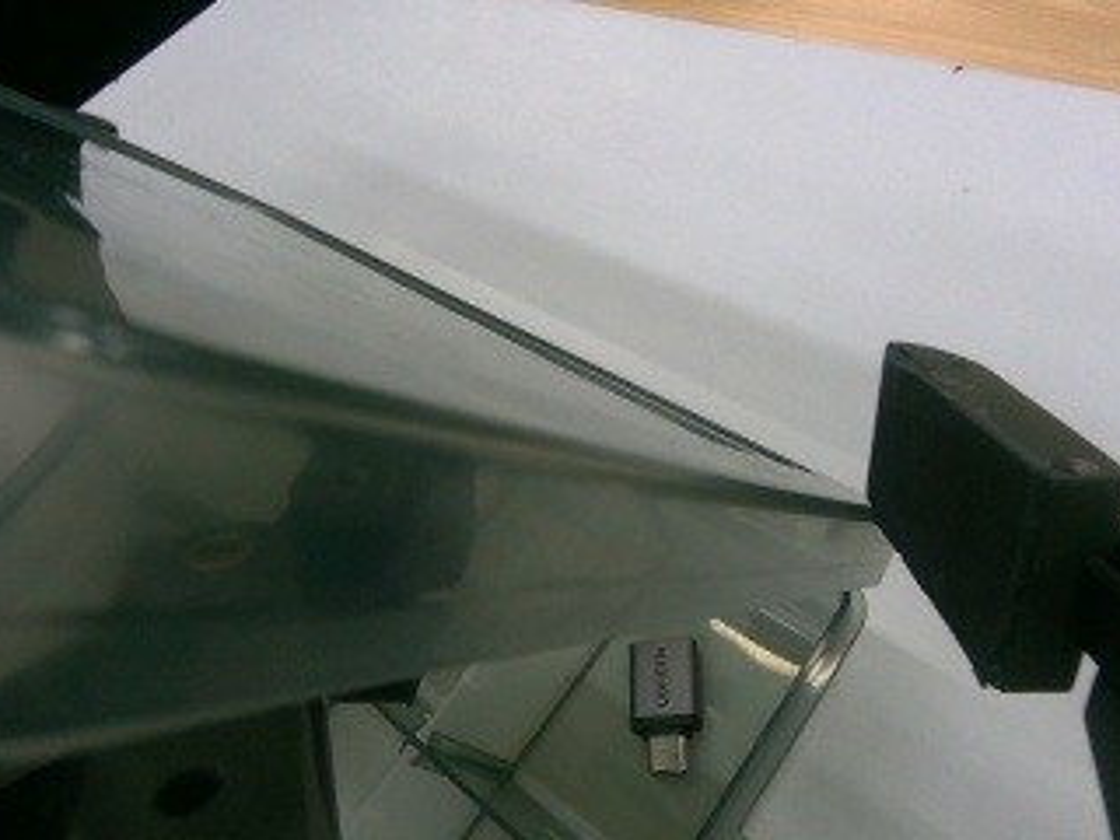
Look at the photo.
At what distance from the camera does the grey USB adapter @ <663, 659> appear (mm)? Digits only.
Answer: 161
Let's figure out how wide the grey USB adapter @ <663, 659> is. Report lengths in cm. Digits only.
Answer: 1.4
